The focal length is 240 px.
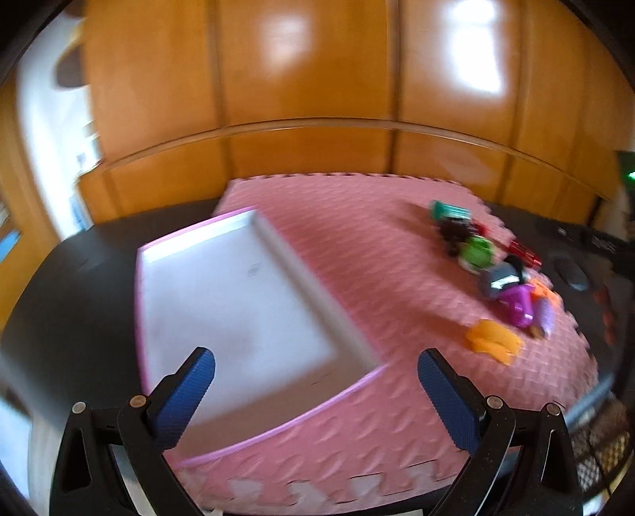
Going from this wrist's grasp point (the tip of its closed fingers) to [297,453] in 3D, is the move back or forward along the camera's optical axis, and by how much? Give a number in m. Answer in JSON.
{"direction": "forward", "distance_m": 0.026}

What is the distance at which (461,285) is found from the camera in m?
0.29

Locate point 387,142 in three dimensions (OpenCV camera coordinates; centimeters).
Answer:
(16.7, -31.4, 49.0)

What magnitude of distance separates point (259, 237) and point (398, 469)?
0.33m

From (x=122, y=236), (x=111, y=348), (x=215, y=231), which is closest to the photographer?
(x=111, y=348)

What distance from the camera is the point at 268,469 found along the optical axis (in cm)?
14.5

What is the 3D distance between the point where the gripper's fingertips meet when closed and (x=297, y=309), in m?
0.13

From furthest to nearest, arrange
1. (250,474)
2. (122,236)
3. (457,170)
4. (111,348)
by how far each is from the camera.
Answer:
(457,170), (122,236), (111,348), (250,474)

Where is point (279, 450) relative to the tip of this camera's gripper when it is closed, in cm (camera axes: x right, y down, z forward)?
(-2.8, 10.4, 2.7)

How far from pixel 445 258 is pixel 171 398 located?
14.31 inches

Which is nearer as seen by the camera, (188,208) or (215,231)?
(215,231)

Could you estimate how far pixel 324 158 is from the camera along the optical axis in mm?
517

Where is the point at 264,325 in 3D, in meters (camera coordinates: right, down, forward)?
(-0.052, 0.050, 0.243)

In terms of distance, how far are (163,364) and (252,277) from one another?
5.83 inches

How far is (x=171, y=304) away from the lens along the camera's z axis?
25.7 centimetres

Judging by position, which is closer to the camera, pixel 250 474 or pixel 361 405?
pixel 250 474

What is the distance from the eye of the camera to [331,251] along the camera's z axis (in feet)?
1.09

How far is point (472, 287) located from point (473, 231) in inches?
3.45

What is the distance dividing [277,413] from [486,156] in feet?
2.44

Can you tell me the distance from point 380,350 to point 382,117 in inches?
19.20

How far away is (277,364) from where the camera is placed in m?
0.21

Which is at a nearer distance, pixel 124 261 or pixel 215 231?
pixel 215 231

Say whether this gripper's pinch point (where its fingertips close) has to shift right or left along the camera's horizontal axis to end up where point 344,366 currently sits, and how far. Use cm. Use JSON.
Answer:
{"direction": "right", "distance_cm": 2.6}

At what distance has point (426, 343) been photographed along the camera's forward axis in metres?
0.23

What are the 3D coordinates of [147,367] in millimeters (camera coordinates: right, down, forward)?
(-150, 80, 168)

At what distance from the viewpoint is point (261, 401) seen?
18.7 cm

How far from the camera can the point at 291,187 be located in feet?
1.57
